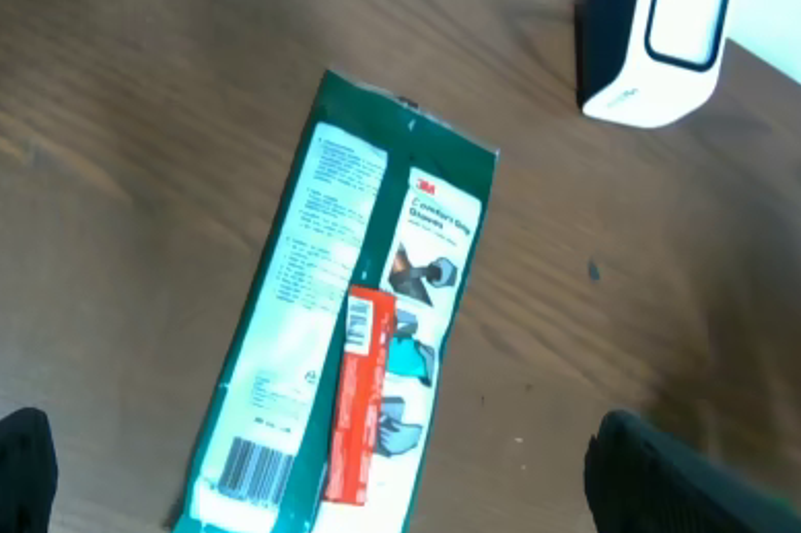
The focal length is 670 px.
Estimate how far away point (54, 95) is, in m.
0.38
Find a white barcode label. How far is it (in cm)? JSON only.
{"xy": [258, 466], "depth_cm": 36.7}
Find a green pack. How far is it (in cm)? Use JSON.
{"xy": [386, 190], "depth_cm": 43.1}
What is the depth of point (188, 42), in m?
0.41
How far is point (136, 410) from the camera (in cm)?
36.2
